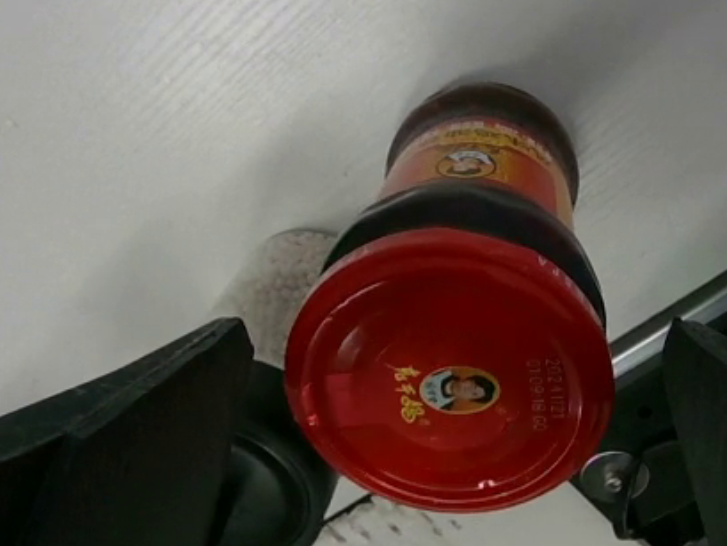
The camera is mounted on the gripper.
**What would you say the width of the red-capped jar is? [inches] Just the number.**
2.4

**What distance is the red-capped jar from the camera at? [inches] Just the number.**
5.3

